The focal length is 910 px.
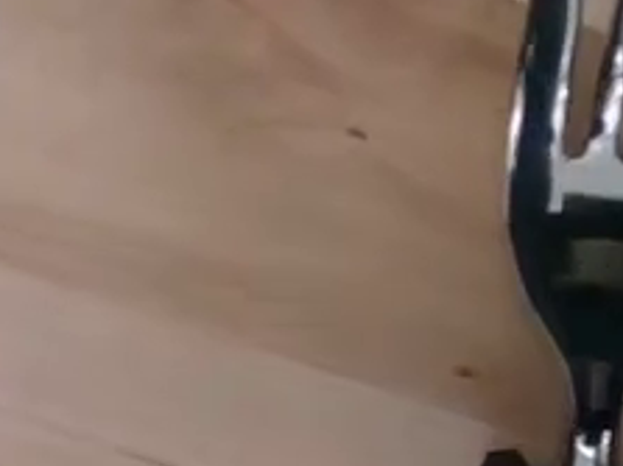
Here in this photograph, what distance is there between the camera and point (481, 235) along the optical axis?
0.079 meters

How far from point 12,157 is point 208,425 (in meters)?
0.031

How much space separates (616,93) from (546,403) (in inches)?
1.19

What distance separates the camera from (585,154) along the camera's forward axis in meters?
0.074

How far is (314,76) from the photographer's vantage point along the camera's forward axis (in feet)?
0.255

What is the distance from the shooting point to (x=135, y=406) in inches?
3.82

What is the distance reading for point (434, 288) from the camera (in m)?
0.081

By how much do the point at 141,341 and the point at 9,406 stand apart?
0.017 meters

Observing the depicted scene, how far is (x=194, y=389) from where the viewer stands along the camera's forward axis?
0.311ft

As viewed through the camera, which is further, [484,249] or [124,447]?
[124,447]

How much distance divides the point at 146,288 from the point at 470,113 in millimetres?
36

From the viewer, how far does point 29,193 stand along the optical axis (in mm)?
91

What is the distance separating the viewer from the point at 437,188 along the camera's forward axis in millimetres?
78

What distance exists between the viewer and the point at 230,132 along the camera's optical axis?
0.277ft

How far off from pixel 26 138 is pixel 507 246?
0.145 feet

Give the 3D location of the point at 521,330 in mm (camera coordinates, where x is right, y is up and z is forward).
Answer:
(19, -9, 81)

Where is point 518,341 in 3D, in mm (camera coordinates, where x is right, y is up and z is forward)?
(19, -10, 82)

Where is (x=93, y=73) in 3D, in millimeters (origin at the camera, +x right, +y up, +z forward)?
(-18, 13, 86)

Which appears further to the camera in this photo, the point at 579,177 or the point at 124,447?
the point at 124,447
